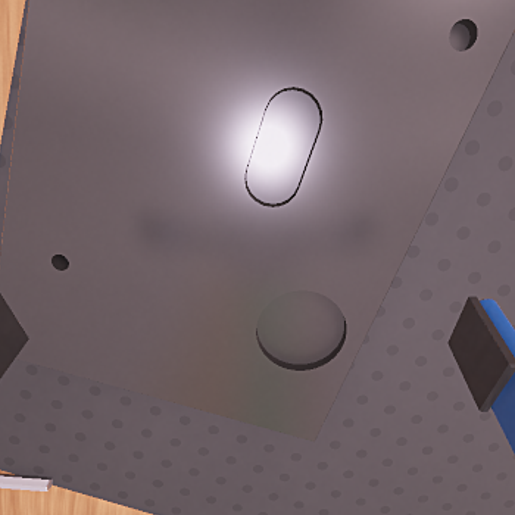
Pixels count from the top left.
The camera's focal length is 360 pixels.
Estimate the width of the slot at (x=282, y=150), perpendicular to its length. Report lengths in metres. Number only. 0.018
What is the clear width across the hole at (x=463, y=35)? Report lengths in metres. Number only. 0.008
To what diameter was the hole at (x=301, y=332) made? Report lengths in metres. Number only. 0.034
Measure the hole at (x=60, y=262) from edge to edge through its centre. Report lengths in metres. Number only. 0.006
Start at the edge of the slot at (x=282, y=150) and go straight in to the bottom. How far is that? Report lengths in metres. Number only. 0.007
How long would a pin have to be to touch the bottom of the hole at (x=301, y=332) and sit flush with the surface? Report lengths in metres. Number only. 0.004
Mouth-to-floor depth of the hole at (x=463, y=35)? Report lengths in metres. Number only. 0.004
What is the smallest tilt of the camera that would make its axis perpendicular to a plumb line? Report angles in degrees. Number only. 72
